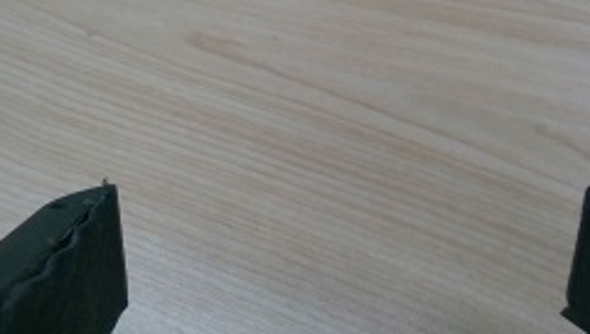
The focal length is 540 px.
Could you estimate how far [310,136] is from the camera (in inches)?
6.38

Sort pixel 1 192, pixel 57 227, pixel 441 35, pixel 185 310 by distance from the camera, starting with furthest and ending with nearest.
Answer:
pixel 441 35
pixel 1 192
pixel 185 310
pixel 57 227

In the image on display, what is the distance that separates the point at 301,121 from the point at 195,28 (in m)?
0.06

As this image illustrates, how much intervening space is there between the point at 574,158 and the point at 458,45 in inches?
2.15

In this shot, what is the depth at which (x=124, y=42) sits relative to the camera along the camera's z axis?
0.617 feet

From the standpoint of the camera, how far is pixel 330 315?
0.427 feet

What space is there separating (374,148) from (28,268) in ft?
0.36

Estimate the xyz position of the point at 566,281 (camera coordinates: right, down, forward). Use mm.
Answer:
(69, 29, 134)

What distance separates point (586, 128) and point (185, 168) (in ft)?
0.40

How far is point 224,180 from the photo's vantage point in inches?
6.05

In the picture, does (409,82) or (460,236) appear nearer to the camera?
(460,236)

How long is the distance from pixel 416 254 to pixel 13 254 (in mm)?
99

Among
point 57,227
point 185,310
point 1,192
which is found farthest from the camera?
point 1,192

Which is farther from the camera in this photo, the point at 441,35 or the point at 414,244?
the point at 441,35

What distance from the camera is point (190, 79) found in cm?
17.7

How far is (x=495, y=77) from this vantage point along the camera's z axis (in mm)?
174

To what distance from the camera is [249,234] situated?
0.14 m

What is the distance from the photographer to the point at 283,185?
6.00 inches

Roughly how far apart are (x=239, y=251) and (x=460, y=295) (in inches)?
2.27

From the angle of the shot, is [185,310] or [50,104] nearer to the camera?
[185,310]

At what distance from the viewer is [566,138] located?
0.16 m

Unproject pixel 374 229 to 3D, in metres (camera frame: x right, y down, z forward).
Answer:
(0.022, 0.017, 0.143)

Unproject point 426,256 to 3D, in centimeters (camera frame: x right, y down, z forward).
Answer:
(3.4, 2.3, 13.8)
